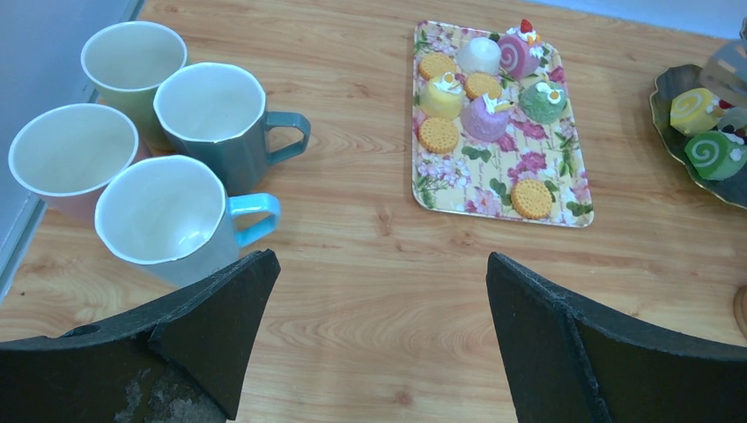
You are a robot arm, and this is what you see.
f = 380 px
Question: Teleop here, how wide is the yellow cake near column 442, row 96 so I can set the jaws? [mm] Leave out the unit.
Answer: 50

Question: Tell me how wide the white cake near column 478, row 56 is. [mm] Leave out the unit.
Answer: 58

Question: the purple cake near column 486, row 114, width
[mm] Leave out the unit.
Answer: 52

